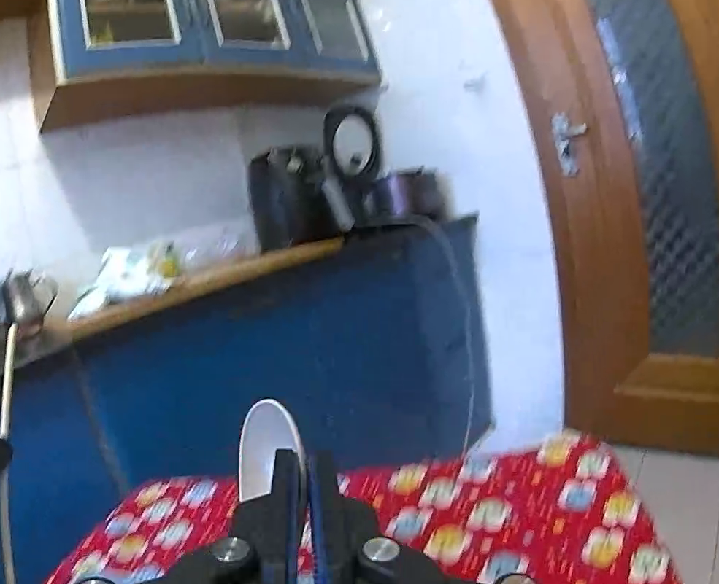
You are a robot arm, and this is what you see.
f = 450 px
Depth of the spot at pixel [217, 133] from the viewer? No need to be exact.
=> 4 ft
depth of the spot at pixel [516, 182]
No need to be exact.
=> 4 ft
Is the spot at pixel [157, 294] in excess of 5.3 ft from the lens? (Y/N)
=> N
